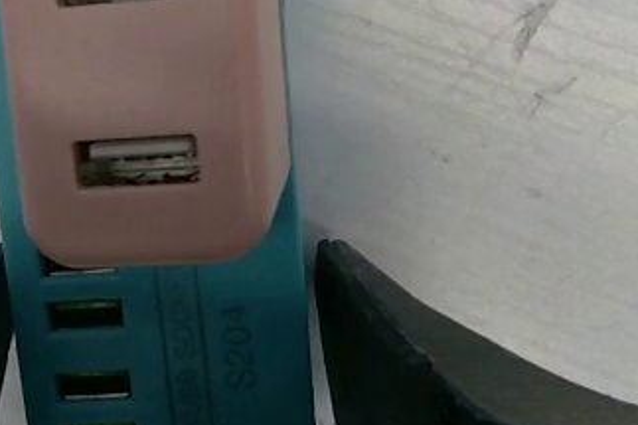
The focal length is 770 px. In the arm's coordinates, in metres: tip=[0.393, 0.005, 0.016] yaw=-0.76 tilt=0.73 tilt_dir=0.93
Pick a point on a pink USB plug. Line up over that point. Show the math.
Pink USB plug: at (143, 64)
Spot straight below the gripper: (167, 256)
Error right in the image ~ 0.005 m (measured parallel to the ground, though from here the point appears left of the landing spot)
Error up in the image ~ 0.039 m
Image right, in the arm's axes = (cos(yaw), sin(yaw)) = (cos(-0.76), sin(-0.76)) = (0.725, -0.689)
Image up, in the arm's axes = (-sin(yaw), cos(yaw)) = (0.689, 0.725)
Move = error right * image right + error up * image up = 0.005 * (0.725, -0.689) + 0.039 * (0.689, 0.725) = (0.030, 0.025) m
New position = tip + move = (0.393, 0.005) + (0.030, 0.025) = (0.423, 0.030) m
Distance to move = sqrt(0.030**2 + 0.025**2) = 0.039 m
Lined up already (within 0.02 m)? 0.039 >= 0.02, so no
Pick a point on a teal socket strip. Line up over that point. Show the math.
Teal socket strip: at (159, 420)
Spot straight below the gripper: (167, 256)
Error right in the image ~ 0.002 m
Error up in the image ~ -0.020 m
Image right, in the arm's axes = (cos(yaw), sin(yaw)) = (cos(-0.76), sin(-0.76)) = (0.725, -0.689)
Image up, in the arm's axes = (-sin(yaw), cos(yaw)) = (0.689, 0.725)
Move = error right * image right + error up * image up = 0.002 * (0.725, -0.689) + (-0.020) * (0.689, 0.725) = (-0.012, -0.016) m
New position = tip + move = (0.393, 0.005) + (-0.012, -0.016) = (0.381, -0.011) m
Distance to move = sqrt((-0.012)**2 + (-0.016)**2) = 0.02000 m
Lined up already (within 0.02 m)? 0.02000 >= 0.02, so no
